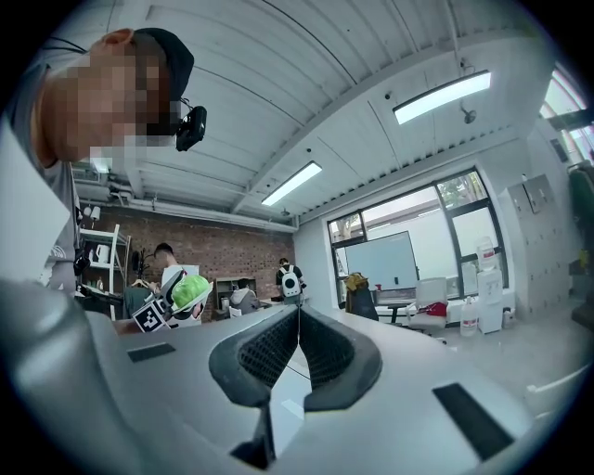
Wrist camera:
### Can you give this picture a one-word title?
Workshop

### Depth of the spot at (238, 274) from the viewer? In feet, please. No need to be exact.
9 feet

### Any idea how far the cabbage @ (191, 290) is from the spot at (277, 134)? In feet, please. No need to be exact.
6 feet

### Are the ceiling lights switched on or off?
Switched on

### how far away is the spot at (263, 230) from the camera in this shot
In feet, please. No need to be exact.
12 feet

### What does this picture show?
A fisheye view past dark gripper fingers shows a bright room with a brick wall, a whiteboard by large windows, several people in the background and a person in a cap leaning in at the left.

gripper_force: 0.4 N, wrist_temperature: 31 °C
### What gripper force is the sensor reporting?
The gripper force reads 0.4 N.

